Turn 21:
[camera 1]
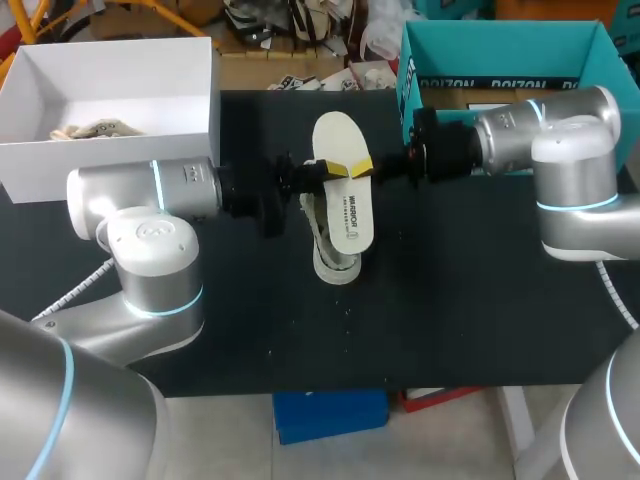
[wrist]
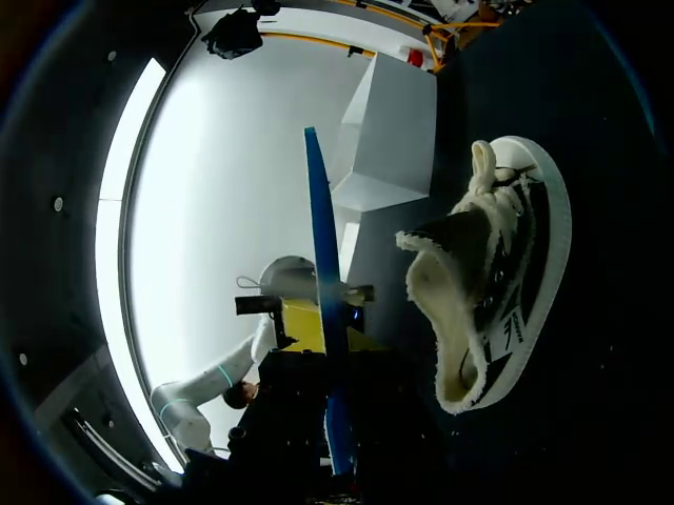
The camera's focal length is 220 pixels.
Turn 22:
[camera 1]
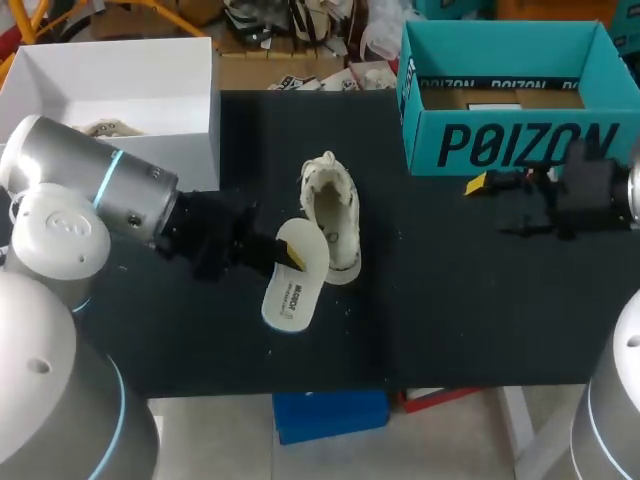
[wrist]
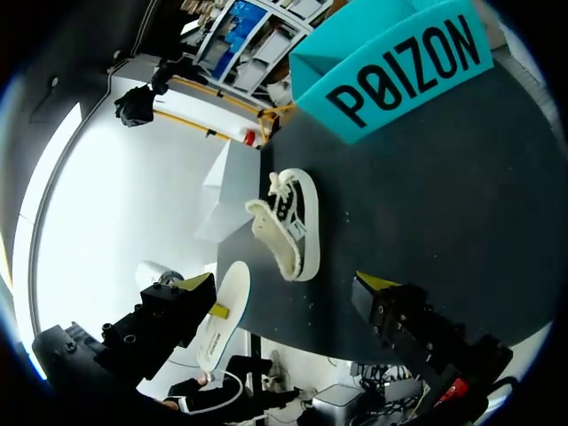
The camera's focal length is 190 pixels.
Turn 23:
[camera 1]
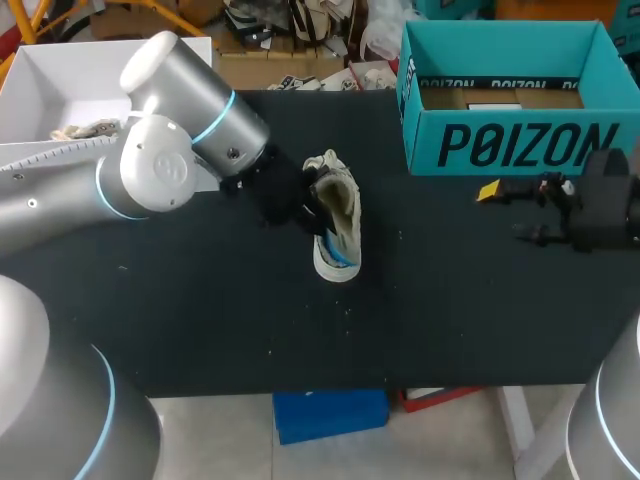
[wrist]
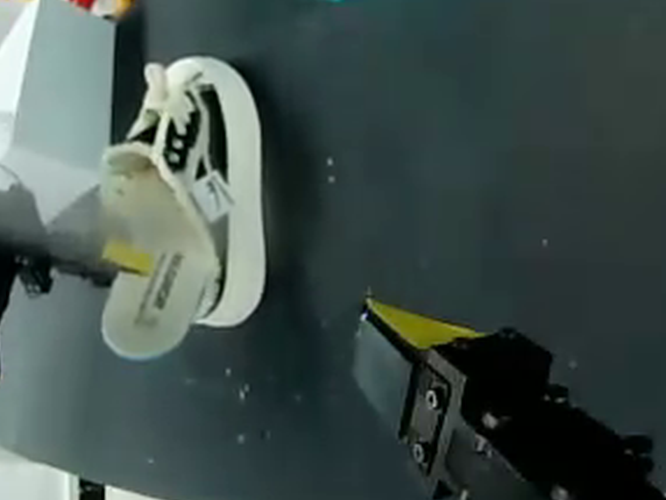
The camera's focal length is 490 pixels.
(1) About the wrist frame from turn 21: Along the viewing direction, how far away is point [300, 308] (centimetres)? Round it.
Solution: Estimated at 13 cm.
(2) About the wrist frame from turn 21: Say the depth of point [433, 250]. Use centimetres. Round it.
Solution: That's 12 cm.
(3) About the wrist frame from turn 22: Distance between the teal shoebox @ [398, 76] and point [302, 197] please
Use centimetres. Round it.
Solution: About 30 cm, straight-line.
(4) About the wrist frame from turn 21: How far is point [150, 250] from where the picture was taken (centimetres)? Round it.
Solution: 129 cm.
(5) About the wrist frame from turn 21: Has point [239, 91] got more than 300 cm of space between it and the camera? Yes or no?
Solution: No.
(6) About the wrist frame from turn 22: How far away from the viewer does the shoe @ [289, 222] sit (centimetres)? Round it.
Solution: It's 35 cm away.
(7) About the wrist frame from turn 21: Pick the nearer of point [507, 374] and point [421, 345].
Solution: Point [507, 374] sits closer.
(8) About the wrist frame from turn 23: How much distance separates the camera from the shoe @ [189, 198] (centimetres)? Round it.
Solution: It's roughly 36 cm from the lens.
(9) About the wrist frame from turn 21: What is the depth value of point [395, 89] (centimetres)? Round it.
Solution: It's roughly 32 cm from the lens.
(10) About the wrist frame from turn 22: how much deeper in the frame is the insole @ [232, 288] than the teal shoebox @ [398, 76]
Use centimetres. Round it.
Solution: I'd say 14 cm.
